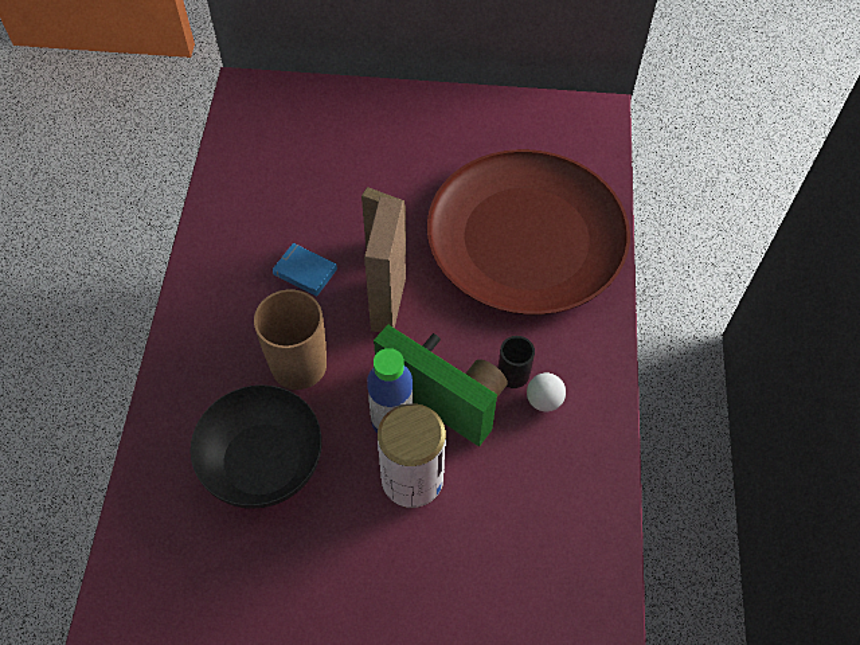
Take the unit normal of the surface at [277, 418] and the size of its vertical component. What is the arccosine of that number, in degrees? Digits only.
38

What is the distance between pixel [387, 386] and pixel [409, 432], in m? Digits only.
0.059

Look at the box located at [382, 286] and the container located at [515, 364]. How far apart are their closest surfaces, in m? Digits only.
0.128

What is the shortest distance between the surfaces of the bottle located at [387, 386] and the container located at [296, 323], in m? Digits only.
0.069

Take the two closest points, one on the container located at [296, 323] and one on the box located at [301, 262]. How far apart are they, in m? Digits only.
0.061

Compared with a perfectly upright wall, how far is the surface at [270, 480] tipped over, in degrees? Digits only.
90

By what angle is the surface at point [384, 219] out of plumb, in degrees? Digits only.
90

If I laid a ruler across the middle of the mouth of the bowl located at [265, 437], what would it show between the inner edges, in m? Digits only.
0.134

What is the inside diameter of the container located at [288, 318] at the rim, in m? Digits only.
0.067

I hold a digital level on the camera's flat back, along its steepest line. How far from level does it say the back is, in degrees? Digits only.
31

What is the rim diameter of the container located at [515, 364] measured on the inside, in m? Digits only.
0.033

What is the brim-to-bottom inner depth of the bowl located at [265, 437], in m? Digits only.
0.042

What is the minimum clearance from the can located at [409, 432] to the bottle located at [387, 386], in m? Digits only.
0.018

